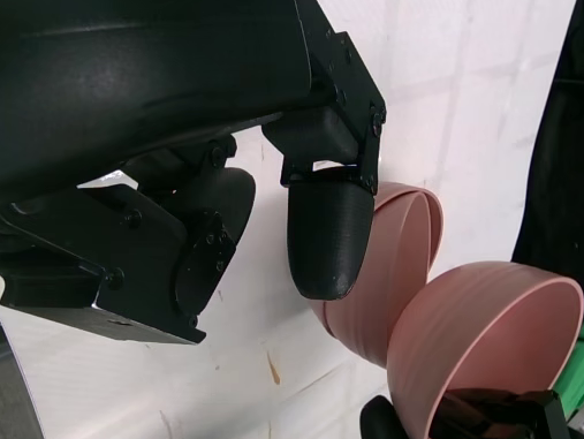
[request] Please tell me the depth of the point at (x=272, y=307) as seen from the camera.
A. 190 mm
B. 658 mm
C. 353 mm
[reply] C.
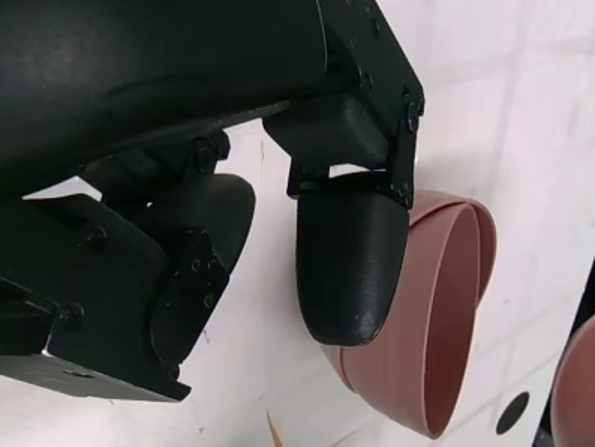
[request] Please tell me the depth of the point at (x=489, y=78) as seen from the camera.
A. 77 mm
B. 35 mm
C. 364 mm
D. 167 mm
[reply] C.
